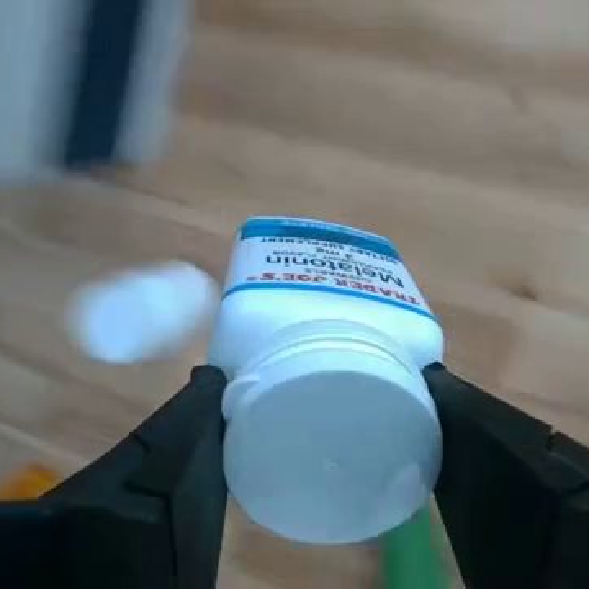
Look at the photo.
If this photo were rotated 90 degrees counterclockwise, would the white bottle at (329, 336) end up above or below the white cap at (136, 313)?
Above.
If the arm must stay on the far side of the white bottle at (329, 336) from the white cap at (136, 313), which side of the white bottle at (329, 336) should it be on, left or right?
Right.
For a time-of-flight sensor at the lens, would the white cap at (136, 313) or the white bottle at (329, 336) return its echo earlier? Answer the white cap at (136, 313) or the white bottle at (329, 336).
The white bottle.
